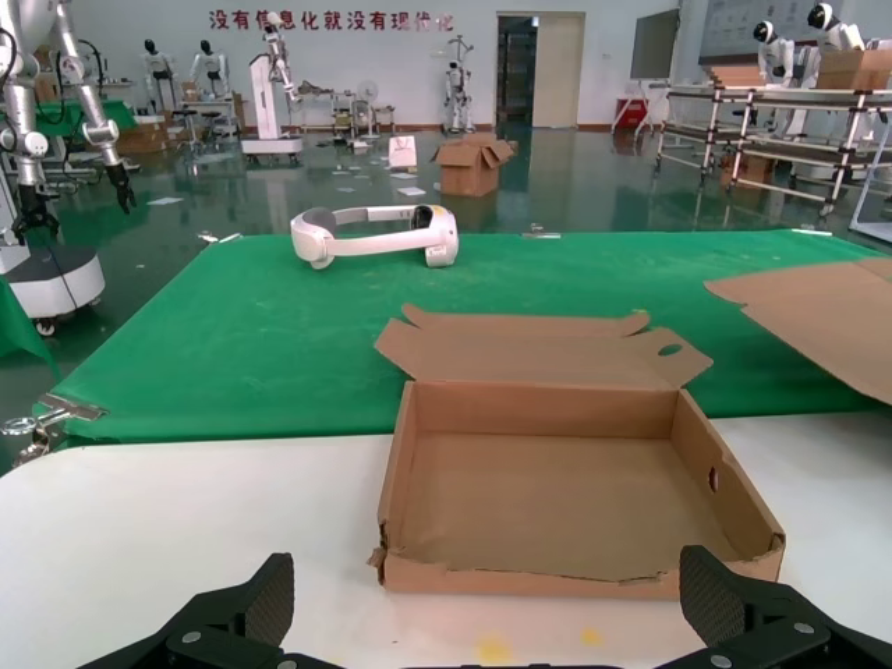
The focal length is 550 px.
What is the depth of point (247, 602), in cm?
12.9
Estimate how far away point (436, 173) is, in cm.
494.0
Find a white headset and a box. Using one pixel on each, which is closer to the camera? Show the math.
White headset: pixel (432, 230), depth ≈ 90.0 cm
Box: pixel (555, 467), depth ≈ 43.7 cm
Compare the depths: 43.7 < 90.0
Closer: box
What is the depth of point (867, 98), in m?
3.413
